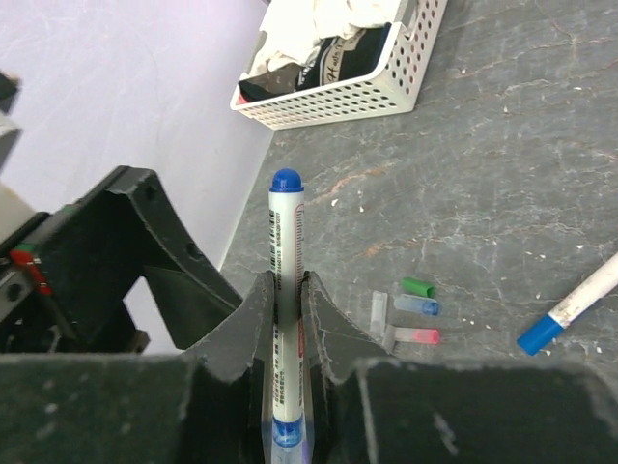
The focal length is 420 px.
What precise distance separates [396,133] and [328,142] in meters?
0.111

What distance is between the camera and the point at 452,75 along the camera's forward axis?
468mm

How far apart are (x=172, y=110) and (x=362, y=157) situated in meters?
0.320

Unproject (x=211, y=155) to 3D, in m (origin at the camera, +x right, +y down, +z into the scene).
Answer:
(-0.164, -0.129, 0.697)

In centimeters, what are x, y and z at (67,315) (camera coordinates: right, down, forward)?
(-9.1, 3.1, 15.2)

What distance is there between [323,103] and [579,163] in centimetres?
29.1

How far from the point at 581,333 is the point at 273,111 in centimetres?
45.2

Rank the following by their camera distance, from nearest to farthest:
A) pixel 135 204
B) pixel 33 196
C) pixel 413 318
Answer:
pixel 135 204, pixel 413 318, pixel 33 196

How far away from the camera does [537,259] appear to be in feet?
1.118

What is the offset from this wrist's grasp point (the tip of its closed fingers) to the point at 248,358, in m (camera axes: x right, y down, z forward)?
(-0.004, 0.006, -0.073)

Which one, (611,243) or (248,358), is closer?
(248,358)

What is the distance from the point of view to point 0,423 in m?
0.030

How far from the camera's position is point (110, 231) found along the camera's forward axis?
0.170 m

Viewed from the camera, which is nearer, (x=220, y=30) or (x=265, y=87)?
(x=265, y=87)

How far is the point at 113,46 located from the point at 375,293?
491 mm

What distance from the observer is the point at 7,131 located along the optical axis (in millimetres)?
108

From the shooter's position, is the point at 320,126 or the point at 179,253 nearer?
the point at 179,253

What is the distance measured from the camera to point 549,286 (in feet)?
1.073

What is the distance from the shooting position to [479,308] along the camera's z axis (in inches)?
14.09

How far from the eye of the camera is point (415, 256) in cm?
41.8

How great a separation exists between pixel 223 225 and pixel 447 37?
419 millimetres

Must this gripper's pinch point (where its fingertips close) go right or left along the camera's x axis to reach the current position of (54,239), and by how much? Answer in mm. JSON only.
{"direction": "left", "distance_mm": 83}

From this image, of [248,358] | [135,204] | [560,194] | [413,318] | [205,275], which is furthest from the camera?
[413,318]

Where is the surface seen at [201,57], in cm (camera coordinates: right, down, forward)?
(-17.3, -27.9, 66.1)

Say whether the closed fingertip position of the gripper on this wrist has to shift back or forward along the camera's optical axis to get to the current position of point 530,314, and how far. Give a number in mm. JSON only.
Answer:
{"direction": "forward", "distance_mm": 181}

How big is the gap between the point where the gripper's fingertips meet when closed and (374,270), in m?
0.309

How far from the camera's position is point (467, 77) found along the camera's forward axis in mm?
452
